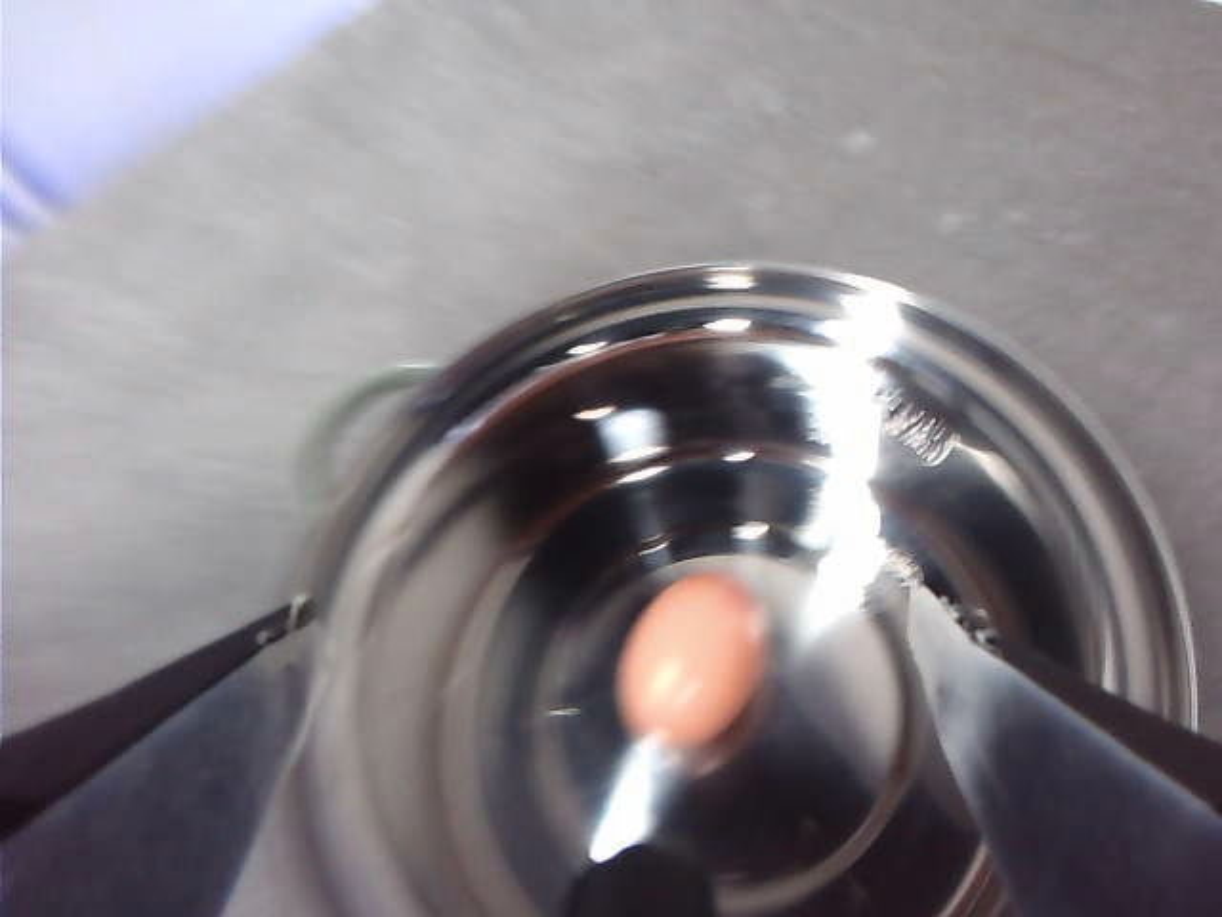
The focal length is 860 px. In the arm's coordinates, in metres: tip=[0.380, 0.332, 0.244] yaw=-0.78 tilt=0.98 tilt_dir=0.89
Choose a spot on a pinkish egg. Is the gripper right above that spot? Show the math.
Pinkish egg: at (694, 661)
Where the gripper would land: (697, 857)
Error right in the image ≈ 0.004 m
Error up in the image ≈ 0.046 m
Image right, in the arm's axes = (cos(yaw), sin(yaw)) = (cos(-0.78), sin(-0.78)) = (0.711, -0.703)
Image up, in the arm's axes = (-sin(yaw), cos(yaw)) = (0.703, 0.711)
Move = error right × image right + error up × image up = 0.004 × (0.711, -0.703) + 0.046 × (0.703, 0.711) = (0.035, 0.030) m
Target = tip + move = (0.380, 0.332) + (0.035, 0.030) = (0.415, 0.362) m
Distance to move = √(0.035² + 0.030²) = 0.046 m
Lined up (within 0.02 m)? 0.046 ≥ 0.02, so no
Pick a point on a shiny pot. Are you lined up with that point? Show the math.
Shiny pot: at (1072, 440)
Where the gripper would land: (697, 857)
Error right in the image ≈ 0.108 m
Error up in the image ≈ 0.080 m
Image right, in the arm's axes = (cos(yaw), sin(yaw)) = (cos(-0.78), sin(-0.78)) = (0.711, -0.703)
Image up, in the arm's axes = (-sin(yaw), cos(yaw)) = (0.703, 0.711)
Move = error right × image right + error up × image up = 0.108 × (0.711, -0.703) + 0.080 × (0.703, 0.711) = (0.133, -0.019) m
Target = tip + move = (0.380, 0.332) + (0.133, -0.019) = (0.513, 0.313) m
Distance to move = √(0.133² + (-0.019)²) = 0.134 m
Lined up (within 0.02 m)? 0.134 ≥ 0.02, so no
